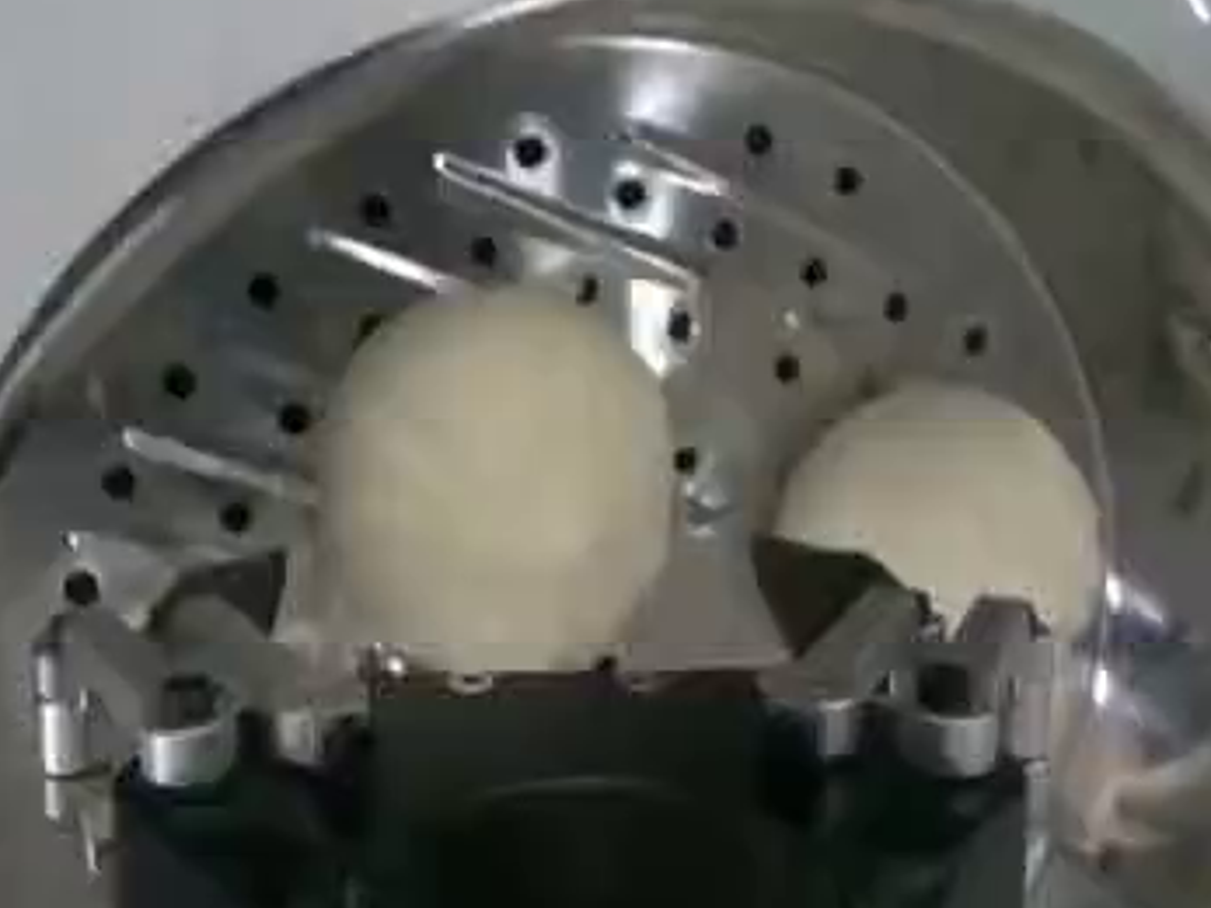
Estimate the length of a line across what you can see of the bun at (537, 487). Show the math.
True span ≈ 6.7 cm
Opposite edges: (322, 445), (671, 514)
Span in the image = sqrt((671 - 322)^2 + (514 - 445)^2) = 356 px
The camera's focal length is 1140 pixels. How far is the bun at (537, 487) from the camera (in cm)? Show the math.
Depth = focal length * true span / span in the image = 1140 * 6.7 / 356 = 21.5 cm
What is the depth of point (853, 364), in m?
0.269
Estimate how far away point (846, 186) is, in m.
0.266
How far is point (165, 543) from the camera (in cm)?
23.0
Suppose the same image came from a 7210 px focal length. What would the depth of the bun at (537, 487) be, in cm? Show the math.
Depth = focal length * true span / span in the image = 7210 * 6.7 / 356 = 135.7 cm
